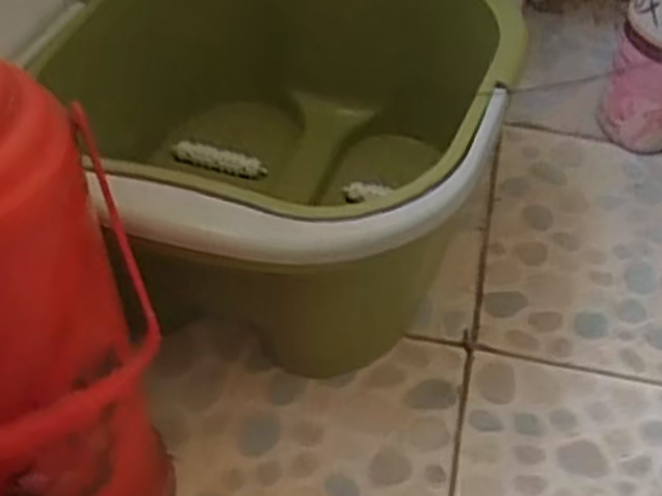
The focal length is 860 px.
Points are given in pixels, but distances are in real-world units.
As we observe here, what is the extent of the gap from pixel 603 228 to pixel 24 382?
53.8cm

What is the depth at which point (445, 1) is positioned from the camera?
100.3cm

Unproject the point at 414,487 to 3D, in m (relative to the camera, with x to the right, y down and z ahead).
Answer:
(0.056, 0.161, 0.580)

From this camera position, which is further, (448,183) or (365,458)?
(365,458)

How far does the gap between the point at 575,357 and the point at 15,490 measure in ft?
1.347

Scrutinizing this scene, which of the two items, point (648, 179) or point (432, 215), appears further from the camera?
point (648, 179)

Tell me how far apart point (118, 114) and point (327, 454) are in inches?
27.74

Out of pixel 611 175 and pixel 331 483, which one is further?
pixel 611 175

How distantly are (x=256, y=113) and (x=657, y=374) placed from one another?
0.445 m

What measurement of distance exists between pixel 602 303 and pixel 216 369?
0.318 metres

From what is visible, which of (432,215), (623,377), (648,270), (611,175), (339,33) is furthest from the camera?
(339,33)

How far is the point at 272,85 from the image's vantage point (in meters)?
1.106

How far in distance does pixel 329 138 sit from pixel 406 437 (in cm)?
37.2

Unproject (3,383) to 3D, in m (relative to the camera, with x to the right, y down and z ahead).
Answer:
(-0.142, 0.059, 0.389)

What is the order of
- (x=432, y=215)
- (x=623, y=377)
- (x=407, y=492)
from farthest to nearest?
(x=623, y=377), (x=407, y=492), (x=432, y=215)

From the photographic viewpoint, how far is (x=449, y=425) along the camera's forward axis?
0.609 metres

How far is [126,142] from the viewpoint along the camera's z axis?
1.214 metres

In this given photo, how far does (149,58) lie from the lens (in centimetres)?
103.6

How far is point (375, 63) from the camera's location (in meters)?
1.104

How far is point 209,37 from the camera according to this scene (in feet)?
3.190

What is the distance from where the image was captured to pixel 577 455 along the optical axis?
599 mm

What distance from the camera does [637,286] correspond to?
0.715m

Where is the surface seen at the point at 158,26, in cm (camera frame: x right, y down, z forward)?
(-19.0, -24.4, 96.1)
